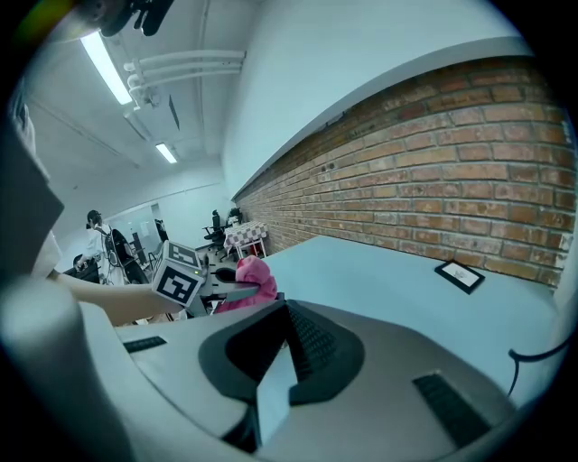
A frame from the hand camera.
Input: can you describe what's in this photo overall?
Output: it's a wide fisheye view of a room with white walls, strip lights and a stretch of brick wall above a pale blue table. a gripper fills the bottom of the frame, and just past it there's something bright pink next to another gripper-like device with black and white square markers. further back there's a person, some chairs and a small table with a patterned cover.
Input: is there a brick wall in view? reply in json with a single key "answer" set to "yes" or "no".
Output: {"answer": "yes"}
Input: Report the depth value at pixel [282, 118]. I need it in cm. Roughly is fine. Tell me briefly.
Output: I'd say 74cm.
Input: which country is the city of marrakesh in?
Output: morocco
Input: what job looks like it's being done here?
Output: it looks like a pink, cloth-like item is being handled with a pair of grippers at the table.
Input: How far is the cloth at [255, 278] from where the picture was taken? I need it in cm. Roughly is fine. Tell me briefly.
Output: Roughly 26cm from the viewpoint.
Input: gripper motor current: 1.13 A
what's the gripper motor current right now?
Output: the gripper motor current is 1.13 A.
